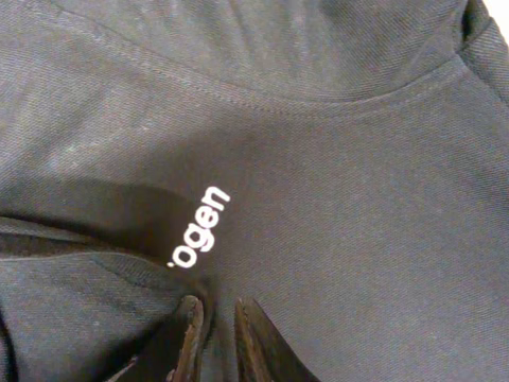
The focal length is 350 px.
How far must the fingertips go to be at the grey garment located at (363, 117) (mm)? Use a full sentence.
The Euclidean distance from the gripper fingertips to the grey garment located at (363, 117) is 98 millimetres.
